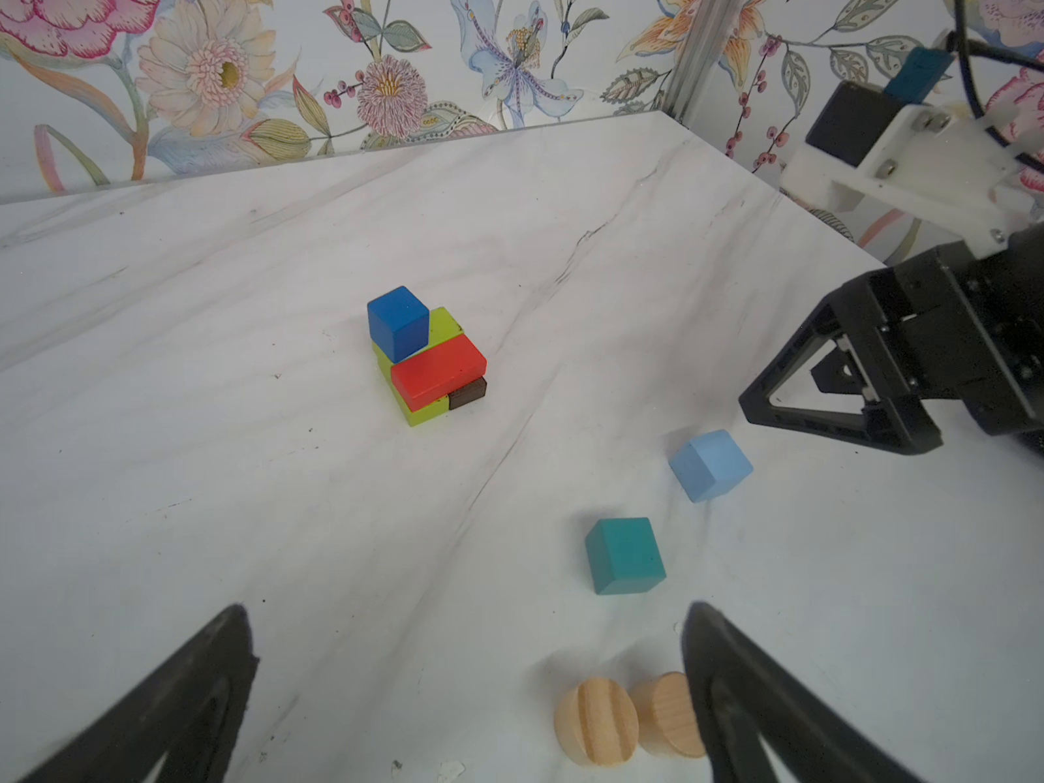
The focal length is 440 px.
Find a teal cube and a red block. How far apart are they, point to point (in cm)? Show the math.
Teal cube: at (626, 555), depth: about 23.4 cm
Red block: at (436, 370), depth: about 29.7 cm
Difference in the image plane: about 14.0 cm
Depth difference = 29.7 - 23.4 = 6.3 cm
Total distance = sqrt(difference in the image plane^2 + depth difference^2) = sqrt(14.0^2 + 6.3^2) = 15.4 cm
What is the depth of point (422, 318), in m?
0.285
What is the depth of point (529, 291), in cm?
39.9
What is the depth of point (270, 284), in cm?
37.5
